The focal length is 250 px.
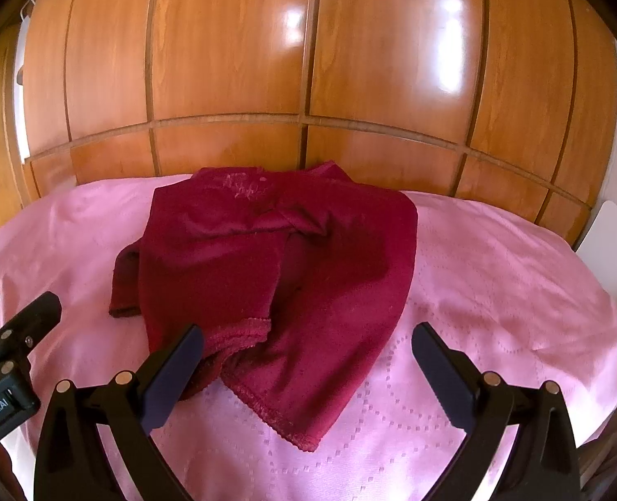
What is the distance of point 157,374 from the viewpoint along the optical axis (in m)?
0.068

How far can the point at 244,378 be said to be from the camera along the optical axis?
17.1cm

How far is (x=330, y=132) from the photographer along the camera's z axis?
0.524m

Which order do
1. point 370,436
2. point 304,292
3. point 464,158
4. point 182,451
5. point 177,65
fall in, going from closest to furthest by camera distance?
point 182,451 → point 370,436 → point 304,292 → point 177,65 → point 464,158

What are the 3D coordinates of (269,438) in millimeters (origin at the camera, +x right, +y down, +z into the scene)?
(-29, 141, 153)

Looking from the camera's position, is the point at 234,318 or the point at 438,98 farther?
the point at 438,98

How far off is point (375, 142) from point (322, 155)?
0.125m

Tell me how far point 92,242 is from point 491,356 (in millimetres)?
602

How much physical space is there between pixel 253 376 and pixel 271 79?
1.782ft

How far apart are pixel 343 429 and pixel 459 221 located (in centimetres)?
45.3

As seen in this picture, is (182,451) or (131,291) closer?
(182,451)

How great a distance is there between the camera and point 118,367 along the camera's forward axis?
0.177m

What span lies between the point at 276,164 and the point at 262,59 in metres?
0.256

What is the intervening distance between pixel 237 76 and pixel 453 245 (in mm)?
554

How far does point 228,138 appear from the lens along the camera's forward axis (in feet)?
1.778

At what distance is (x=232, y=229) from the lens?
0.999 feet

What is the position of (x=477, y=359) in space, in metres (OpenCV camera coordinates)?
(0.190, 0.120, 0.221)

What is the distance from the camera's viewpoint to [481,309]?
0.284m

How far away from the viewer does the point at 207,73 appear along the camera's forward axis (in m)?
0.438

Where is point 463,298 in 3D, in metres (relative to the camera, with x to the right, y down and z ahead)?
(0.213, 0.064, 0.299)

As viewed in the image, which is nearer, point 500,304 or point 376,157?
point 500,304

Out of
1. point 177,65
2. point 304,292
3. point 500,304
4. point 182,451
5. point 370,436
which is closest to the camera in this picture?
point 182,451

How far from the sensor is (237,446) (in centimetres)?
14.4
